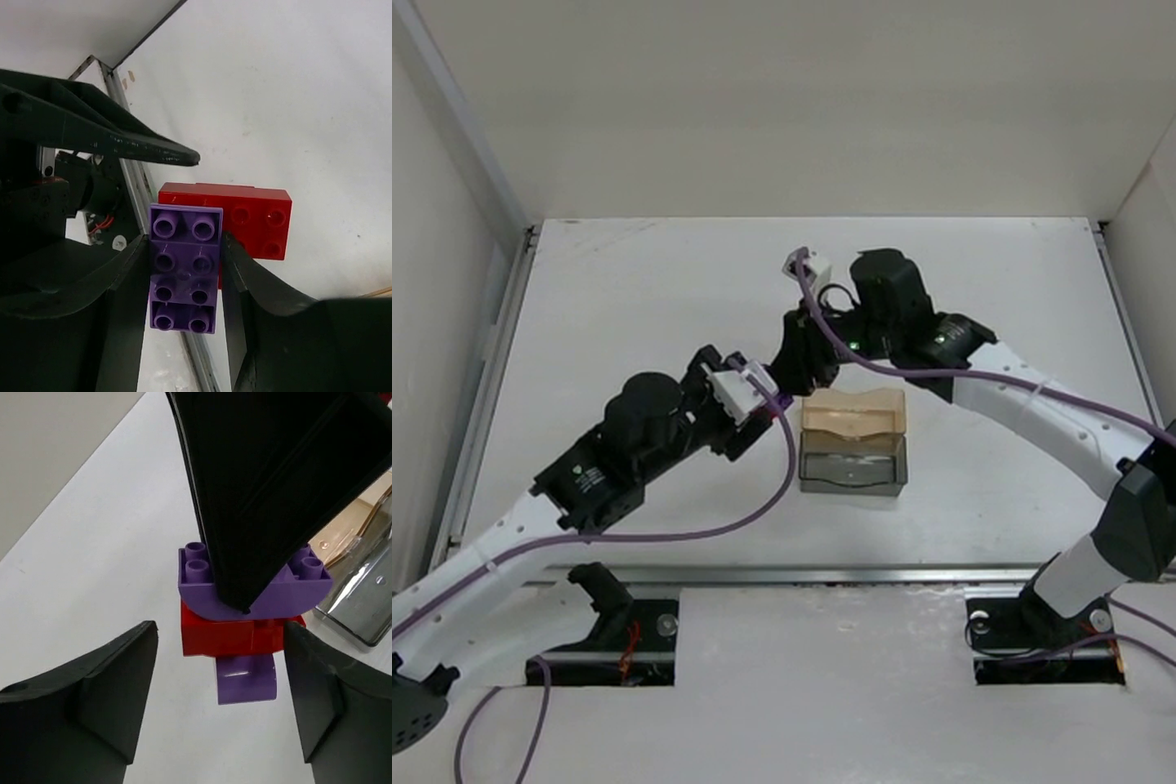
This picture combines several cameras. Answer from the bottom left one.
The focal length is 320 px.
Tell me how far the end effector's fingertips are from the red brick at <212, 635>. My estimate: 0.008 m.
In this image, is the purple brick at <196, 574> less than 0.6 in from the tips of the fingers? no
